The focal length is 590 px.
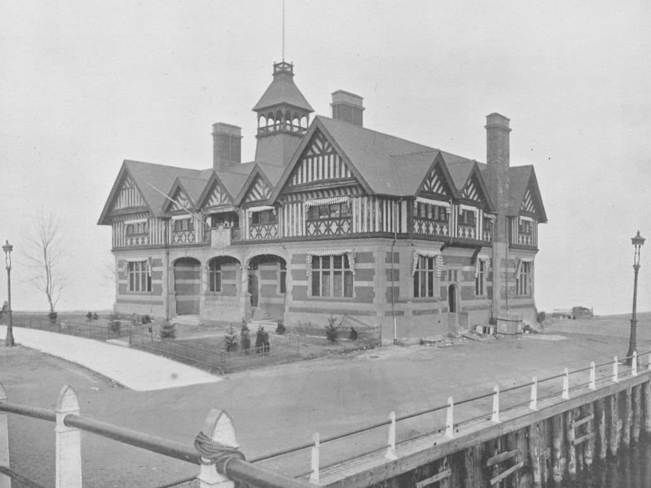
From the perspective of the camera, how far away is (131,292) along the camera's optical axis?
42.2 m

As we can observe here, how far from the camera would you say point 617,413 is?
60.2ft

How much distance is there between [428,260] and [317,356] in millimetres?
9561

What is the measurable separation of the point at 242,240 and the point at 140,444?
30.3 m

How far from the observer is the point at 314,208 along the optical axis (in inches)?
1195

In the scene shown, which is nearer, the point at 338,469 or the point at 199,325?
the point at 338,469

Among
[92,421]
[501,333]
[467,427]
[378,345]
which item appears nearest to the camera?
[92,421]

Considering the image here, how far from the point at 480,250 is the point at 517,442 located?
71.5ft

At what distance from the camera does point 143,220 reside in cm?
4107

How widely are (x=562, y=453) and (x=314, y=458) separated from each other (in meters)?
10.1

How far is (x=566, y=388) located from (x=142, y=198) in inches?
1261

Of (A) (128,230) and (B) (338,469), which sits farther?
(A) (128,230)

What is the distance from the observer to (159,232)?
1579 inches

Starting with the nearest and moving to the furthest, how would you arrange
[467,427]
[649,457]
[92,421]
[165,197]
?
[92,421] < [467,427] < [649,457] < [165,197]

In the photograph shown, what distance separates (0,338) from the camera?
29.8 m

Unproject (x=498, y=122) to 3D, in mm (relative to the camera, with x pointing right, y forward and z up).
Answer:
(10469, 35588, 7361)

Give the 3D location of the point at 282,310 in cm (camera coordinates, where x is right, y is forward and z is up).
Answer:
(-251, 3403, -386)

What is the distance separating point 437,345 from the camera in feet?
91.1

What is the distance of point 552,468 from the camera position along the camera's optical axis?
15.4 m

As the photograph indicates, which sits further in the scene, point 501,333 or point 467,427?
point 501,333

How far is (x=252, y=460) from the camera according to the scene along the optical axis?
18.8ft

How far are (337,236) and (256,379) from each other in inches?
451

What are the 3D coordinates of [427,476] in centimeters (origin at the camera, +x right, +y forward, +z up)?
(194, 1116, -440)
